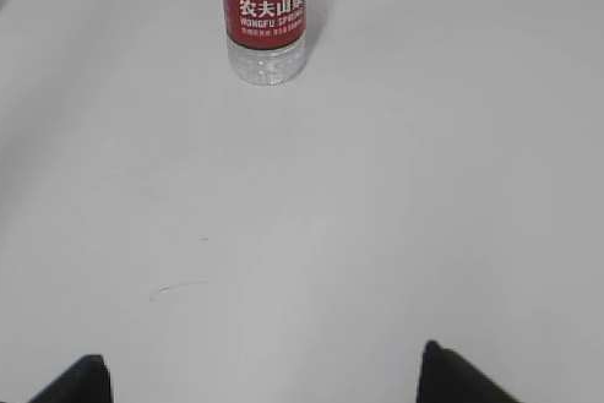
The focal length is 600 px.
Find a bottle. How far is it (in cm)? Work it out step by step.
Position in the image: (265, 32)
Endpoints: (227, 37), (305, 37)
Size in pixels = 305 - 227 = 78 px
Physical size ~ 6.2 cm
Depth = focal length * physical size / size in pixels = 600 * 6.2 / 78 = 47.7 cm
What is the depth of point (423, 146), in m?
0.452
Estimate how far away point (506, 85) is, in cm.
48.5
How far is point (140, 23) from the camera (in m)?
0.552
